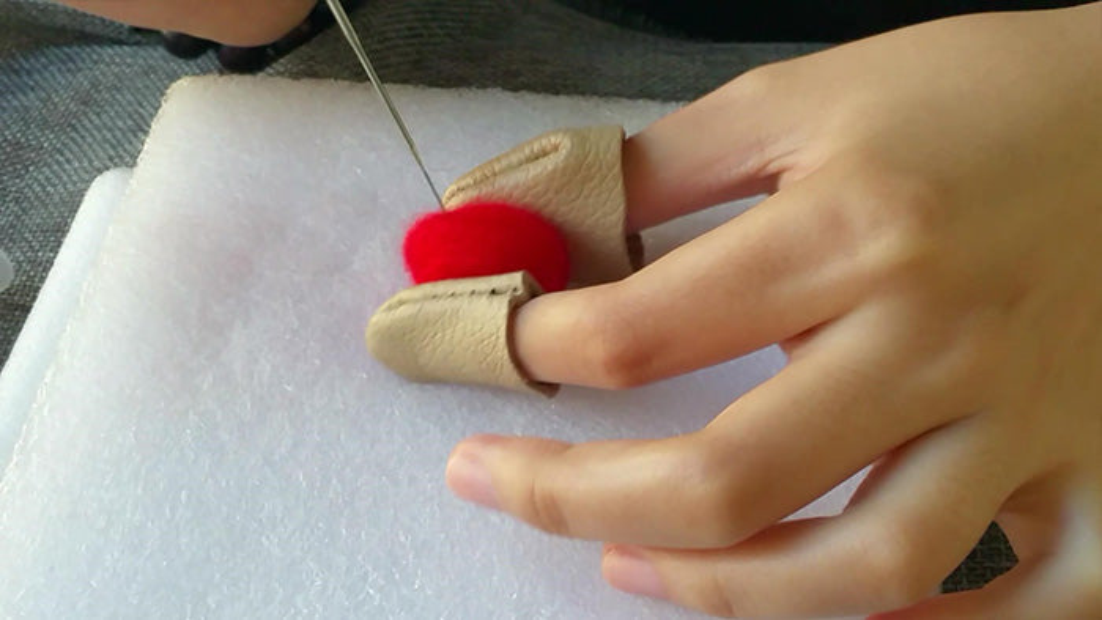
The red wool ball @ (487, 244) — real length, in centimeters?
~2.9 centimeters
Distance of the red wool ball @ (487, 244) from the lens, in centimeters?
~27.6 centimeters
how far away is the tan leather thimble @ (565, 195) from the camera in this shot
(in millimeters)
~280 millimeters
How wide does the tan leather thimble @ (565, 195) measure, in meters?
~0.020 meters
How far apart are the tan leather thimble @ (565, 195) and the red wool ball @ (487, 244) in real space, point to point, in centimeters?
~1.7 centimeters
